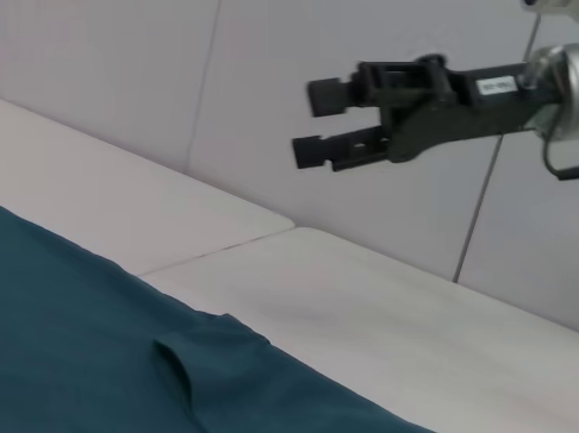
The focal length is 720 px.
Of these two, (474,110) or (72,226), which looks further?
(72,226)

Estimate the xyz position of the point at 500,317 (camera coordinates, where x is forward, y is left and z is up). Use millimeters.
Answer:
(756, -215, -103)

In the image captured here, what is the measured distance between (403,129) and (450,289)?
36.0 centimetres

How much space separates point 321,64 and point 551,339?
40.2cm

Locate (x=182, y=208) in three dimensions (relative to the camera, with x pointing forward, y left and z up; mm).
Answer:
(834, 123, 9)

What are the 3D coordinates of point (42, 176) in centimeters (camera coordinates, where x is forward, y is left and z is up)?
(81.1, 27.8, 4.5)

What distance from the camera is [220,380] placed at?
0.463 metres

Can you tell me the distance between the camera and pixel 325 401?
1.576 ft

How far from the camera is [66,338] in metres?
0.487

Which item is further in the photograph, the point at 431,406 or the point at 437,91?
the point at 431,406

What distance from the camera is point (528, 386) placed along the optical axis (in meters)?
0.613

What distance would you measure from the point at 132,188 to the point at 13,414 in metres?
0.486

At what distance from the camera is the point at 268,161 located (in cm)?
92.6

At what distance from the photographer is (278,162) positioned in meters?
0.920

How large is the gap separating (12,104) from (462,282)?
725 millimetres

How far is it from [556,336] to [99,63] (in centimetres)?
70.0

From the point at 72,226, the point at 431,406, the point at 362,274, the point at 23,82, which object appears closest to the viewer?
the point at 431,406

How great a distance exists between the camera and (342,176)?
0.879 meters

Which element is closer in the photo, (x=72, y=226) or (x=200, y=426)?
(x=200, y=426)

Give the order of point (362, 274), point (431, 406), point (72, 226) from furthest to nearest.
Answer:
point (362, 274), point (72, 226), point (431, 406)

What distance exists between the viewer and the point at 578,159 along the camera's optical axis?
75.4 centimetres

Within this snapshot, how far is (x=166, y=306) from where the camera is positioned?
0.557 m

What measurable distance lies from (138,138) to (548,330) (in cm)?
59.1
